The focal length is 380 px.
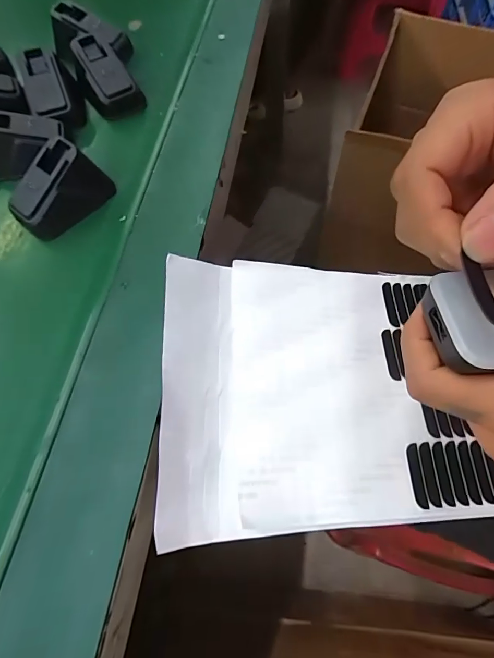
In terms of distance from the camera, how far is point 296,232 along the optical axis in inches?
44.10

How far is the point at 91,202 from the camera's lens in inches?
11.09

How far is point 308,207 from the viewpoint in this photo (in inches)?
43.28

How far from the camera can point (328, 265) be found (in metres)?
0.759

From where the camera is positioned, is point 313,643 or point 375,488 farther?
point 313,643

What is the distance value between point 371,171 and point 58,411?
548 mm

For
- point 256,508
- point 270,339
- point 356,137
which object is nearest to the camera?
point 256,508

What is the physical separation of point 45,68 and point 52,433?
305mm

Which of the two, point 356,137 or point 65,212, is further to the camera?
point 356,137

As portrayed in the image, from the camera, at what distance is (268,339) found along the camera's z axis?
10.13 inches

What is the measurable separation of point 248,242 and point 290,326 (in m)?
0.889

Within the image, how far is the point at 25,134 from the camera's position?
285mm

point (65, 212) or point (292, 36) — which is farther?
point (292, 36)

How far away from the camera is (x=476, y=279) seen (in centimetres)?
13.3

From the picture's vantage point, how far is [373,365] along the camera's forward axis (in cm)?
26.6

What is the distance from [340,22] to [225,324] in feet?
4.572

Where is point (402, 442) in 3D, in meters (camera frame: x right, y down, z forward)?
(0.101, 0.072, 0.247)

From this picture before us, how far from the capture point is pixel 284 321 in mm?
263

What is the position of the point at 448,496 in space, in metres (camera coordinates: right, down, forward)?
(0.126, 0.102, 0.238)

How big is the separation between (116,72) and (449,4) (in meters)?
0.906

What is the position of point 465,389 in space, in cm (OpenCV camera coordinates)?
(8.4, 2.3, 14.4)

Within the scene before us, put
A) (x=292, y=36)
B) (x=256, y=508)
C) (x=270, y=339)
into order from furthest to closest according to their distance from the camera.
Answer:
(x=292, y=36)
(x=270, y=339)
(x=256, y=508)

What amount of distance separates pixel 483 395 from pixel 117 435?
0.610 ft
